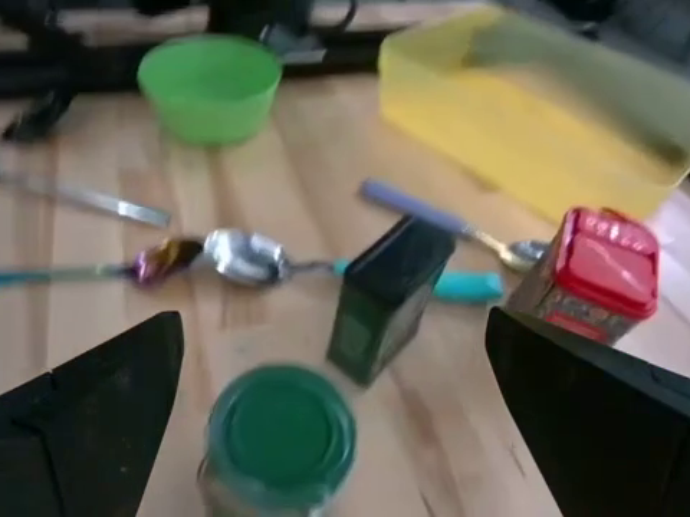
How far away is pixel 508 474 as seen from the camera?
0.248 meters

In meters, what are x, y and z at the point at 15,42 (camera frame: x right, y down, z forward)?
(-0.340, -0.224, 0.451)

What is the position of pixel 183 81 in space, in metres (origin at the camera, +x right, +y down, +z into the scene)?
(-0.146, -0.160, 0.410)

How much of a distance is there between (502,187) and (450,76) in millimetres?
182

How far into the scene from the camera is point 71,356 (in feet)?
0.825

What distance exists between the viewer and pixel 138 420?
0.265ft

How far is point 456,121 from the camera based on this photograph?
1.309 ft

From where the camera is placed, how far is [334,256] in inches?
12.93

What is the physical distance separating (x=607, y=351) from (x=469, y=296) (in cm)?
23.1

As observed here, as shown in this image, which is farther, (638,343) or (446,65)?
(446,65)

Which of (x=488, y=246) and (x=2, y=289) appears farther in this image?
(x=488, y=246)

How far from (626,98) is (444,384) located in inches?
14.29

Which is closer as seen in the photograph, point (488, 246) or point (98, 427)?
point (98, 427)

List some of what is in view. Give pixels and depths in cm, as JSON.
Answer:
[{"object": "red tin", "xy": [592, 280], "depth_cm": 23.7}, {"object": "green-lidded spice jar", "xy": [281, 428], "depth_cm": 13.8}, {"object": "dark green tin", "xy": [384, 310], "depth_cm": 21.6}]

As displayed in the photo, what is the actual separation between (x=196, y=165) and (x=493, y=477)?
298mm

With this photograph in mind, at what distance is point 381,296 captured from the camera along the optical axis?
215mm

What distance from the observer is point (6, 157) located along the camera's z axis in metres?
0.346

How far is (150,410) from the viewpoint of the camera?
0.085 m
